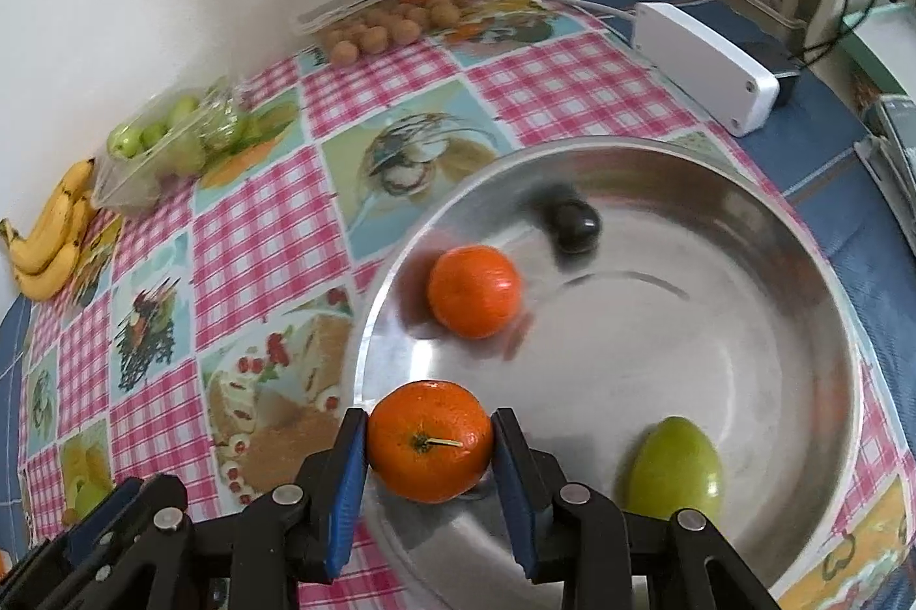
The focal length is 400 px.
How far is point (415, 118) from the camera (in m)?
0.250
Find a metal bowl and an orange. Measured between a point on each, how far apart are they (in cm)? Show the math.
Metal bowl: at (704, 312), depth ≈ 15.6 cm
Orange: at (429, 435), depth ≈ 10.3 cm
Difference across the image ≈ 13.6 cm
Depth difference = 15.6 - 10.3 = 5.3 cm
Straight-line distance = sqrt(difference across the image^2 + depth difference^2) = sqrt(13.6^2 + 5.3^2) = 14.6 cm
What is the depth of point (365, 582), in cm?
15.6
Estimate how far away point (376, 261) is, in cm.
21.5
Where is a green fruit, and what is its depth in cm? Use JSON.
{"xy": [675, 471], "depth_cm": 11.3}
